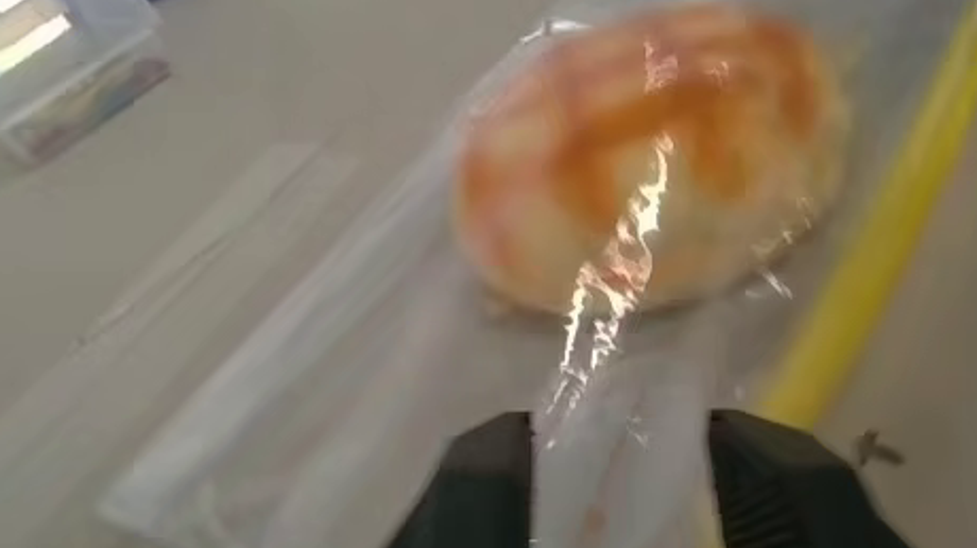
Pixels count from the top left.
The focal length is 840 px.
The orange snack has a width of 0.09 m.
A string stretched from the yellow seal strip near (827, 347) to the orange snack near (657, 153) would measure 0.05 m.
From where the picture was taken, the orange snack is about 0.17 m away.
